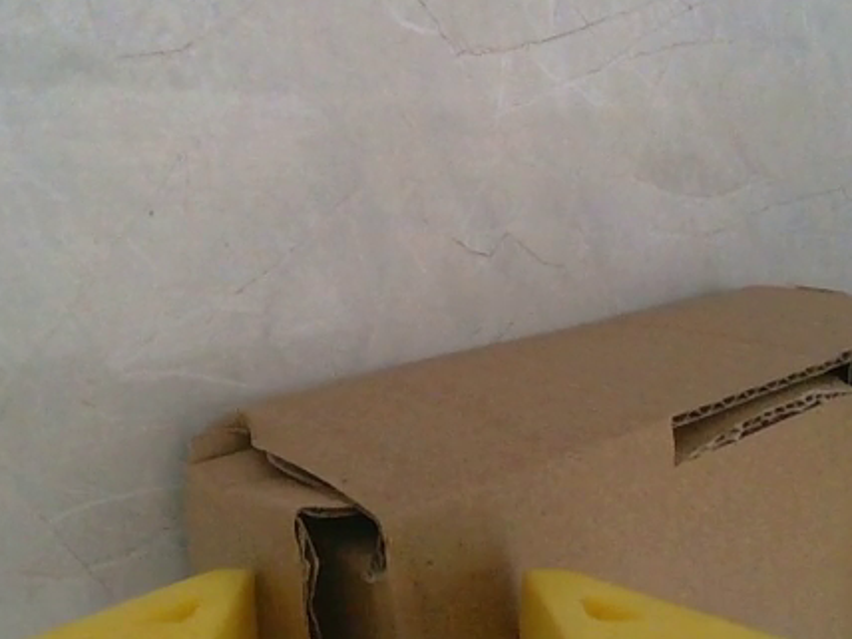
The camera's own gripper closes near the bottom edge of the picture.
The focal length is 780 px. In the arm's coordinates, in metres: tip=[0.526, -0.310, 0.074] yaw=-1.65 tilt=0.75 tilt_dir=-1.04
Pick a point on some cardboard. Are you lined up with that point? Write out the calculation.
Cardboard: at (709, 452)
Spot straight below the gripper: (389, 610)
Offset right in the image ≈ 0.057 m
Offset up in the image ≈ 0.012 m
Image right, in the arm's axes = (cos(yaw), sin(yaw)) = (cos(-1.65), sin(-1.65)) = (-0.079, -0.997)
Image up, in the arm's axes = (-sin(yaw), cos(yaw)) = (0.997, -0.079)
Move = offset right · image right + offset up · image up = 0.057 · (-0.079, -0.997) + 0.012 · (0.997, -0.079) = (0.007, -0.058) m
Target = tip + move = (0.526, -0.310) + (0.007, -0.058) = (0.533, -0.368) m
Distance to move = √(0.007² + (-0.058)²) = 0.058 m
Lined up (within 0.02 m)? 0.058 ≥ 0.02, so no
